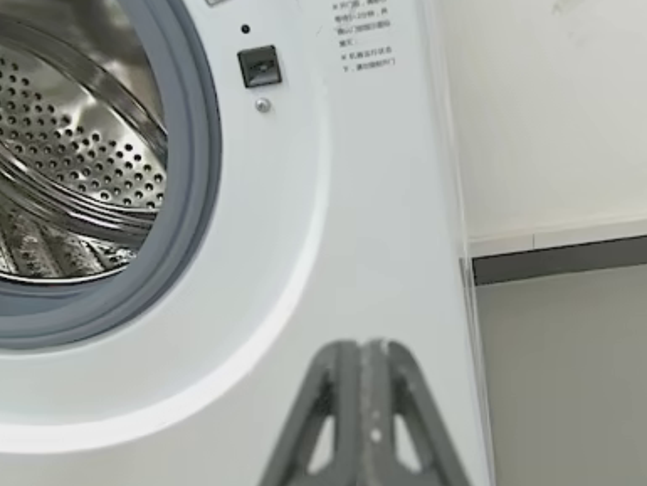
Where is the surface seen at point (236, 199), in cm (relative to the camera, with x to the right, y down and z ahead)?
(-5.5, -2.8, 53.1)

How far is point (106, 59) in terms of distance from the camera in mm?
894

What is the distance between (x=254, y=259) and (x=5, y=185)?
487 mm

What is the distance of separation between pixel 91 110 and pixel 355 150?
0.516m

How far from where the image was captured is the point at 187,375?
1.941ft

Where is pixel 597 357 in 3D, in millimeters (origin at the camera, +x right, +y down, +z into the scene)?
(331, 137, 983)

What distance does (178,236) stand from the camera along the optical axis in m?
0.547

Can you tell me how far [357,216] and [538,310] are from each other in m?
0.665

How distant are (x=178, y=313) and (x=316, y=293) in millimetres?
106

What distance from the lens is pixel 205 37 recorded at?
1.610ft

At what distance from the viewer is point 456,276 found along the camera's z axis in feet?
1.681

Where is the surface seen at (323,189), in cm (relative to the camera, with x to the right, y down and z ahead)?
(0.0, -3.3, 50.4)

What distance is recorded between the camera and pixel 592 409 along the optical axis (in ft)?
2.949

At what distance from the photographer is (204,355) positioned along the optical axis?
0.584 m

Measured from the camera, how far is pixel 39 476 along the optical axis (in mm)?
631

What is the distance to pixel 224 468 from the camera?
0.608 m

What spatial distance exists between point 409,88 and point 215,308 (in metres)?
0.204

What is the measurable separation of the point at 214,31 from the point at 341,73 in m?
0.080
